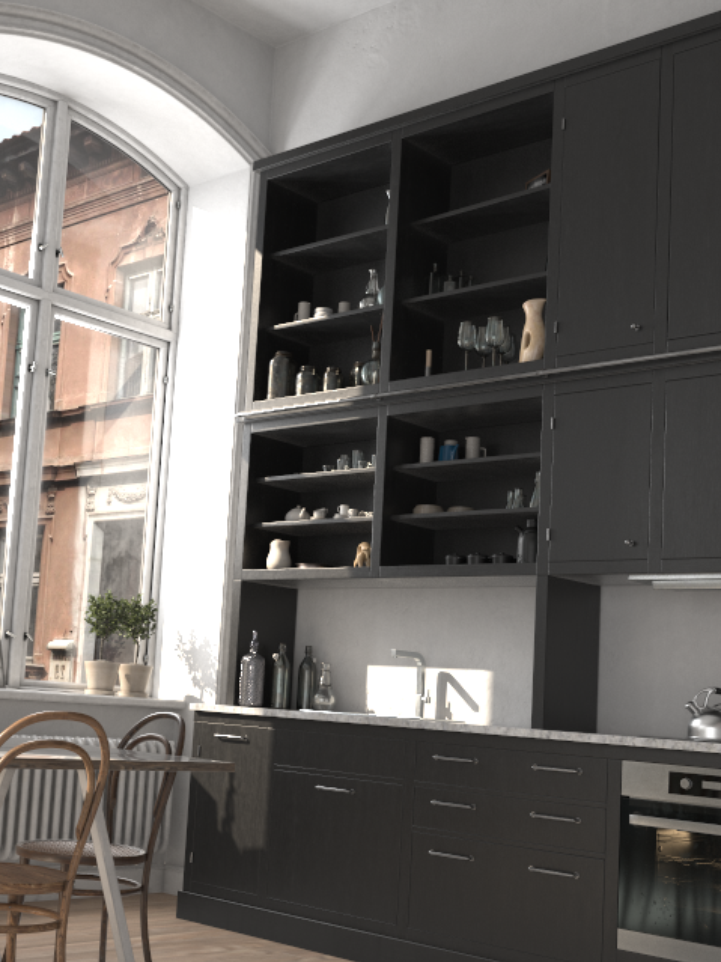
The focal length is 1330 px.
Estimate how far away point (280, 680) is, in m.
6.25
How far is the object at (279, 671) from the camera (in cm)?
616.5
